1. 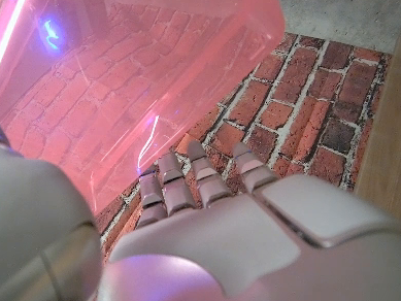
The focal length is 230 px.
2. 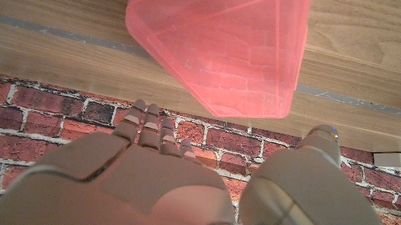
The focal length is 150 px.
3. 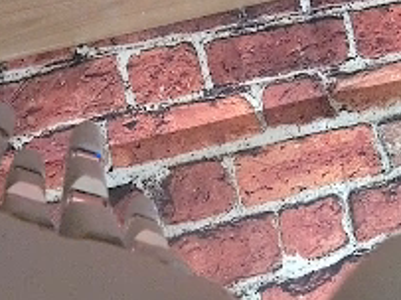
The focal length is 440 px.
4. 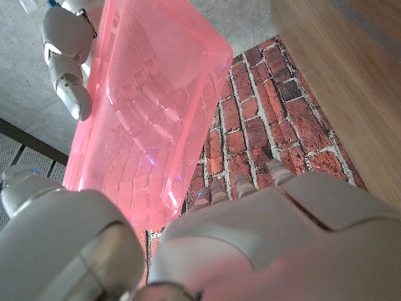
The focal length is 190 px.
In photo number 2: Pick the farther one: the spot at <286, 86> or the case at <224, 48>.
As for the spot at <286, 86> and the case at <224, 48>, the farther away is the spot at <286, 86>.
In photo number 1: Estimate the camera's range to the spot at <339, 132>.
From where the picture was taken, the spot at <339, 132> is about 23.1 in away.
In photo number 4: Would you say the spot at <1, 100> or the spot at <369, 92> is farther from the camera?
When the spot at <1, 100> and the spot at <369, 92> are compared by camera distance, the farther is the spot at <1, 100>.
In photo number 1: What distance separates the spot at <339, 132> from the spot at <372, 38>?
distance from the spot at <339, 132> to the spot at <372, 38> is roughly 12.2 in
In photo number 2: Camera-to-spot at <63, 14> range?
The distance from the camera to the spot at <63, 14> is 7.4 in.
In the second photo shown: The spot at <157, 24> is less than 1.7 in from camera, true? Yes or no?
no
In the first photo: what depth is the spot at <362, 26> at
Seen from the camera, the spot at <362, 26> lies at a depth of 28.4 in.
